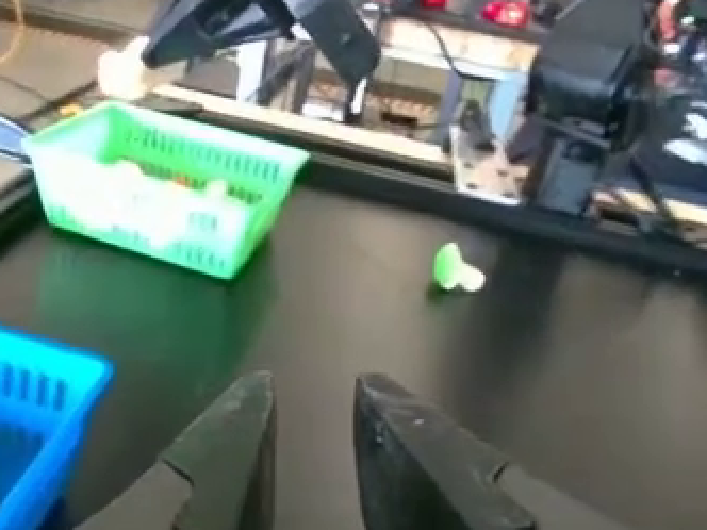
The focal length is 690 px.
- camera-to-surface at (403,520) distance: 8.0 cm
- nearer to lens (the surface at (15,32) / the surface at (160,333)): the surface at (160,333)
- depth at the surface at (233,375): 33.7 cm
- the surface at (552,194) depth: 58.5 cm
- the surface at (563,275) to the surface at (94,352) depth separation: 20.0 cm
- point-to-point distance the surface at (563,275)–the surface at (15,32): 447.2 cm
